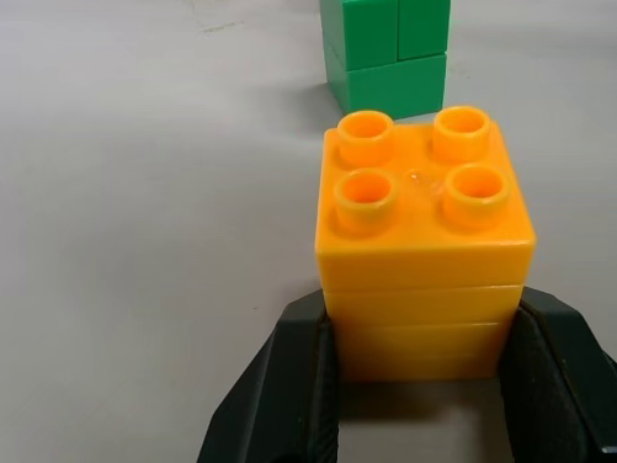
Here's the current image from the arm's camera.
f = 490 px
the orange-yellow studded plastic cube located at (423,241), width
3.3cm
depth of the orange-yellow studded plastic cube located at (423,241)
7.3cm
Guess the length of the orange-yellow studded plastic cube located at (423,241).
4.9cm
